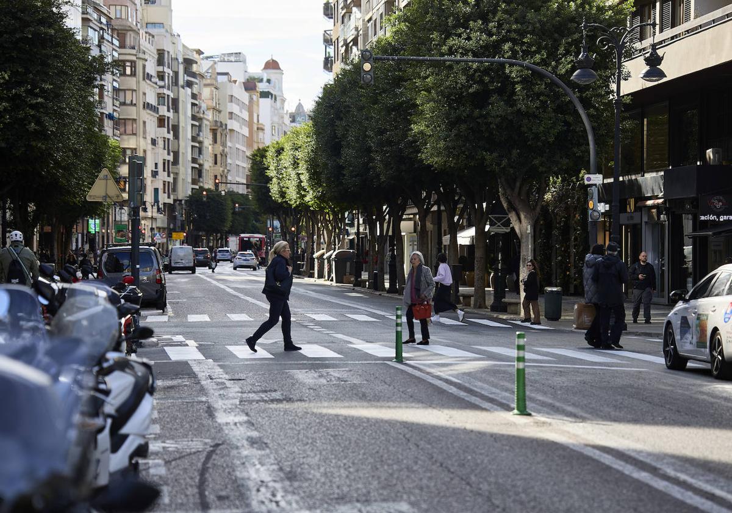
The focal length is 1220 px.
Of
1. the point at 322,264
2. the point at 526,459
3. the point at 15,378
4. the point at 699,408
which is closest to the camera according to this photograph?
the point at 15,378

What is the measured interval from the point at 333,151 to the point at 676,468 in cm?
5065

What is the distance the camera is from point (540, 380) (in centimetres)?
1460

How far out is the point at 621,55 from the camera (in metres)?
27.3

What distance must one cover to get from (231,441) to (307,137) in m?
60.8

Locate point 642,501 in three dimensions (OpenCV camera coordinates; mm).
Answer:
(1623, 1437, 7160)

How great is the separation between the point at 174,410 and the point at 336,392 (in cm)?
213

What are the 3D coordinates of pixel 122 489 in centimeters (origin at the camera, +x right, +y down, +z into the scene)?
(-82, 78, 411)

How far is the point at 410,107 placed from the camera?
44031 millimetres

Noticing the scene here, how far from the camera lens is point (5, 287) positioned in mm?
7332

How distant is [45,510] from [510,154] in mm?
30728

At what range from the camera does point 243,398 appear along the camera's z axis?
41.2 ft

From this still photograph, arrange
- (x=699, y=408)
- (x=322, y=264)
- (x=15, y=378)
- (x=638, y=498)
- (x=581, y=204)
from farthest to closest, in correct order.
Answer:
(x=322, y=264) > (x=581, y=204) > (x=699, y=408) > (x=638, y=498) > (x=15, y=378)

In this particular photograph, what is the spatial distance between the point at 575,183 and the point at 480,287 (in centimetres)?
848

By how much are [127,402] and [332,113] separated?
52468 millimetres

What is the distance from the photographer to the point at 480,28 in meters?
34.3

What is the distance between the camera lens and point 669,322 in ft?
56.7

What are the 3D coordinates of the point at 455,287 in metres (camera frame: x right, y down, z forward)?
(3.01, 1.05, 40.72)

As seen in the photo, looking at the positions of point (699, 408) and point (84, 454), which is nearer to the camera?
point (84, 454)

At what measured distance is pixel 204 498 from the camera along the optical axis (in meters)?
7.26

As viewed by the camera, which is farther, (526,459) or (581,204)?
(581,204)

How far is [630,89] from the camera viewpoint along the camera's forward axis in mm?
38000
